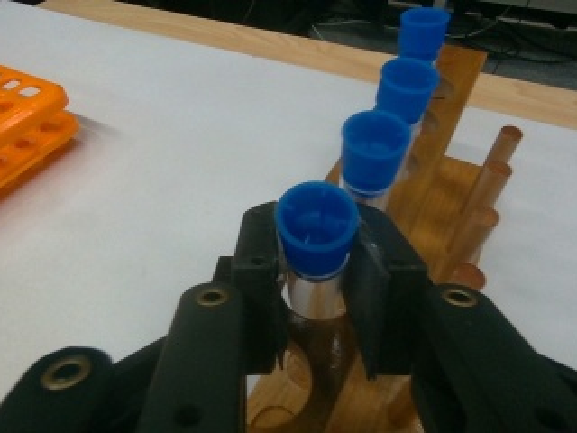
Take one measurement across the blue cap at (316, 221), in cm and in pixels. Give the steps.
True size ≈ 2.0 cm
Opposite edges: (316, 183), (316, 278)
Apparent size = 278 - 183 = 95 px
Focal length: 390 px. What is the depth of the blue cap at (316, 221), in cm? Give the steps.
Depth = focal length * true size / apparent size = 390 * 2.0 / 95 = 8.2 cm
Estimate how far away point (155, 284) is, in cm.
21.7
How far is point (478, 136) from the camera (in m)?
0.288
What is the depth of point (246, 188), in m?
0.263
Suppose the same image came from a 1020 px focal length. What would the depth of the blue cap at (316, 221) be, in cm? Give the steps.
Depth = focal length * true size / apparent size = 1020 * 2.0 / 95 = 21.5 cm
